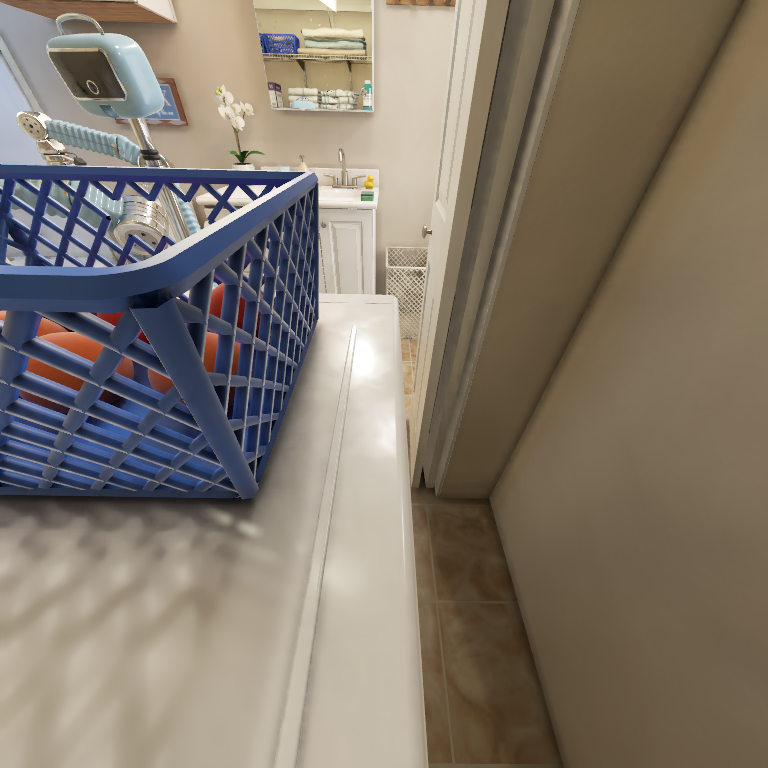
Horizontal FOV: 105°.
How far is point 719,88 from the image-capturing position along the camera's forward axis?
15.91 inches

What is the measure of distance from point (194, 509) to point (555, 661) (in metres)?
1.016

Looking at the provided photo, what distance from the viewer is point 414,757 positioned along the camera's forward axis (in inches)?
4.32

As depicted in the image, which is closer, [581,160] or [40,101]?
[581,160]

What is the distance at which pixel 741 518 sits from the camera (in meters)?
0.370

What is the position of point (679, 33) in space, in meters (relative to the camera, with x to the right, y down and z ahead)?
(0.398, -0.472, 0.396)

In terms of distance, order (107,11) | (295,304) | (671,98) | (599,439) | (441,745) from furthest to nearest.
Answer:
(107,11) → (441,745) → (599,439) → (671,98) → (295,304)

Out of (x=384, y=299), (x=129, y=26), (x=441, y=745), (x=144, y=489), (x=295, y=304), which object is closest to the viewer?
(x=144, y=489)

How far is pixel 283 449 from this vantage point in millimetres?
209

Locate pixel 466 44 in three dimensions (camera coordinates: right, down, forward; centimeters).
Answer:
(14.8, -60.9, 52.7)

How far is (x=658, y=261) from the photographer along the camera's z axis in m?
0.489

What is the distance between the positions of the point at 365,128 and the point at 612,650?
236.2 cm

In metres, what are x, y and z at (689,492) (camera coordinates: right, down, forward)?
(0.450, 0.160, 0.433)

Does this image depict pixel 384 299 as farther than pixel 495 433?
No

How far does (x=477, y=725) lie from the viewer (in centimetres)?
75.5

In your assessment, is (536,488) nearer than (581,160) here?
No

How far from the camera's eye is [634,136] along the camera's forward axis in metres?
0.465

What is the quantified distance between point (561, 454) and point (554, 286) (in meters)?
0.411

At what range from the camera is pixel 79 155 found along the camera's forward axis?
1.793 metres

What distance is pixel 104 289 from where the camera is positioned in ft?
0.252

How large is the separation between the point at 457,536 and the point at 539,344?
2.558 feet

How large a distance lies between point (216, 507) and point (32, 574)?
0.086 meters

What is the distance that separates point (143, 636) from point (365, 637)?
100 mm
